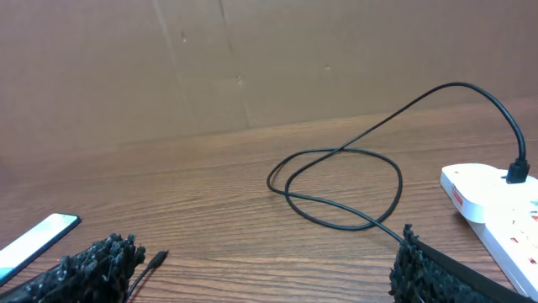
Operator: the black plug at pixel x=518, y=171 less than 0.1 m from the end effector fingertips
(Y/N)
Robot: N
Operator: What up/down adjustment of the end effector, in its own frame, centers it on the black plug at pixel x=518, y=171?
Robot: 0.059 m down
